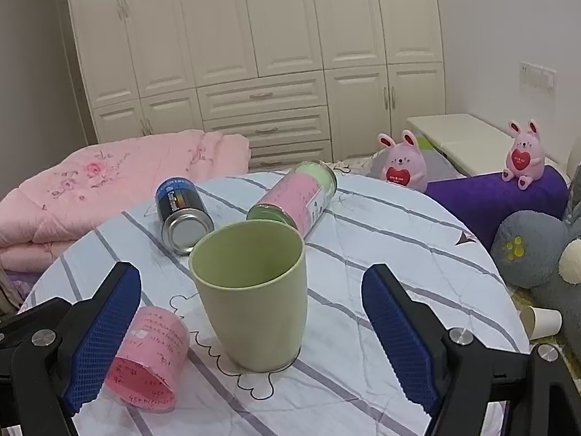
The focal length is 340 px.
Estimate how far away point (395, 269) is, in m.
0.32
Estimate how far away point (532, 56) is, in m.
0.93
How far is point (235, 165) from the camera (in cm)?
143.3
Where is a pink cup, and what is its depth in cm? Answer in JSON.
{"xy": [143, 348], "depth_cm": 20.5}
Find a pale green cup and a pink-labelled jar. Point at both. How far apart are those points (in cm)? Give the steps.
Pale green cup: at (248, 268), depth ~ 26.9 cm
Pink-labelled jar: at (303, 193), depth ~ 39.4 cm
Gap across the image ~ 8.5 cm
Depth gap = 39.4 - 26.9 = 12.5 cm
Straight-line distance = sqrt(gap across the image**2 + depth gap**2) = sqrt(8.5**2 + 12.5**2) = 15.1 cm
